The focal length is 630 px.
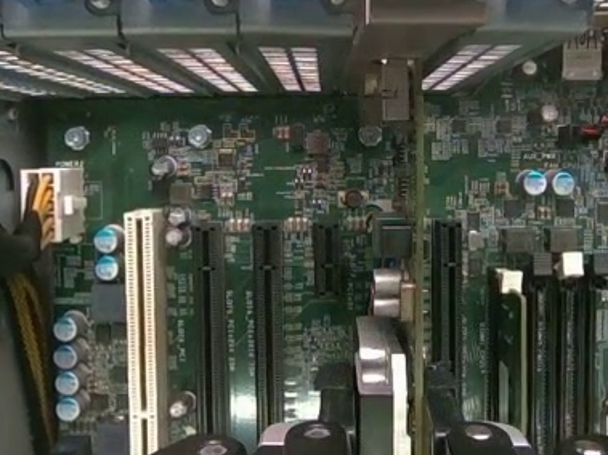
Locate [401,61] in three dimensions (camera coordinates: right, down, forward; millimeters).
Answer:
(22, -37, 138)

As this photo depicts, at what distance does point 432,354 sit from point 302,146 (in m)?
0.085

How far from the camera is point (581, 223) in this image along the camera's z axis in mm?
216

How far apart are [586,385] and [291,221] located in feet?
0.386

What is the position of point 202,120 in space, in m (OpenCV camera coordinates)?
(-0.034, -0.037, 0.218)

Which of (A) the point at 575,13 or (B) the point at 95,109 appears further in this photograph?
(B) the point at 95,109

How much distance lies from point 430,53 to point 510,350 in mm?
111

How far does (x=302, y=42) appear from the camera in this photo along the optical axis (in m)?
0.115

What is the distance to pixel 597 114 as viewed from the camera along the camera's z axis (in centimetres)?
21.1

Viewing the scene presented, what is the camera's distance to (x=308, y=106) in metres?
0.216

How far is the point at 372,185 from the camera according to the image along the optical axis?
0.714 feet

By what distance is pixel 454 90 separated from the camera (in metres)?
0.203

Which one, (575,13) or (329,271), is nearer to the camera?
(575,13)

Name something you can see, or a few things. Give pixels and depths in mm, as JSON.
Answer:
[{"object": "gpu", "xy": [381, 383], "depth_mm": 133}]

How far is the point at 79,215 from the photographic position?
0.216 m

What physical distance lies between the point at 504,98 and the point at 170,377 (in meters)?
0.151

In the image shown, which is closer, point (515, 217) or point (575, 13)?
point (575, 13)

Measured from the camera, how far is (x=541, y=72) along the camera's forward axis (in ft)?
0.682
